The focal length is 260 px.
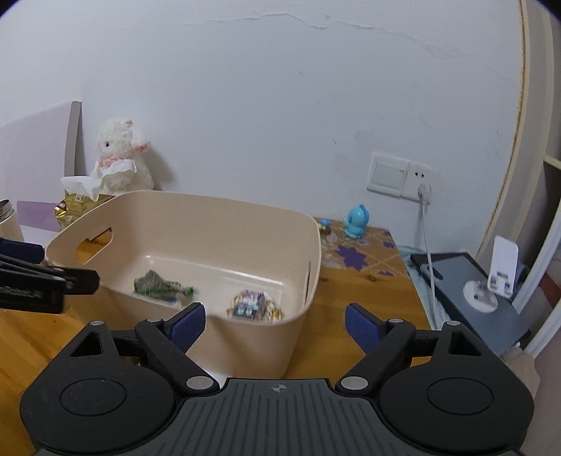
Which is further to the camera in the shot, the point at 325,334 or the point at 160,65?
the point at 160,65

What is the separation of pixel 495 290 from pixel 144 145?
761mm

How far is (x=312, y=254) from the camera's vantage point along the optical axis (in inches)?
11.62

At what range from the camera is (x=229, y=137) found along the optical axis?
542 mm

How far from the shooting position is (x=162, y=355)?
0.068 m

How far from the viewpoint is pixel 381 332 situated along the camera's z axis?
99 mm

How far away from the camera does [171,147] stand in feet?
1.851

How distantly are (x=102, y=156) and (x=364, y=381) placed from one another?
0.624 metres

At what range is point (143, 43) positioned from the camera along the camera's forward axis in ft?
1.391

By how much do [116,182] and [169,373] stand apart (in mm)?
549

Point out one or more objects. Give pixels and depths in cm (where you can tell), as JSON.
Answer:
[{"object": "phone stand", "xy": [501, 269], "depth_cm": 37.1}, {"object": "blue figurine", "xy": [355, 221], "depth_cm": 52.1}, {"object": "cable", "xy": [425, 232]}, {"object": "beige plastic bin", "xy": [225, 214], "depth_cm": 35.5}, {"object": "small cartoon-printed box", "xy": [250, 303]}, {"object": "green bag", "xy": [155, 282]}]

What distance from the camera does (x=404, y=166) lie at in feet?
1.709

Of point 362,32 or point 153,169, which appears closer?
point 362,32

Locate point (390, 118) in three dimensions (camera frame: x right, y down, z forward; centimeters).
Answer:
(24.0, -27.4, 47.6)

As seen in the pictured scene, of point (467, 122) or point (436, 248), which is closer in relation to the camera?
point (467, 122)

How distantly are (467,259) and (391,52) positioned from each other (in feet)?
1.775

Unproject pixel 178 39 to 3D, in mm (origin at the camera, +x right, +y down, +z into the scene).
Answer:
(-224, -467, 423)

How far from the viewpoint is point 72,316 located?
0.889ft
